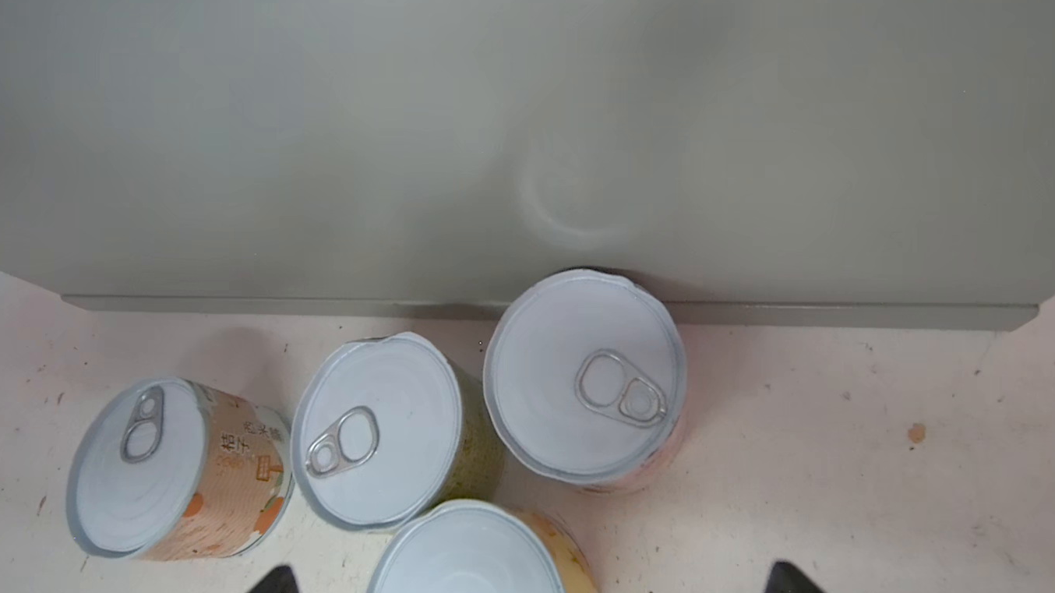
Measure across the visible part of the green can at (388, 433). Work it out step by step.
Actual size: about 7.3 cm
Edge pixels: (356, 341), (417, 514)
Apparent size = sqrt((417 - 356)^2 + (514 - 341)^2) = 183 px
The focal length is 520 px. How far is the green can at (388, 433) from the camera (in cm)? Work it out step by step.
Depth = focal length * actual size / apparent size = 520 * 7.3 / 183 = 20.7 cm
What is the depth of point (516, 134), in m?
0.144
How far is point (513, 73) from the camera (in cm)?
12.4
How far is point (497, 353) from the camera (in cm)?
20.5
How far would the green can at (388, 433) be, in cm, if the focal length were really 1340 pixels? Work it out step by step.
Depth = focal length * actual size / apparent size = 1340 * 7.3 / 183 = 53.5 cm
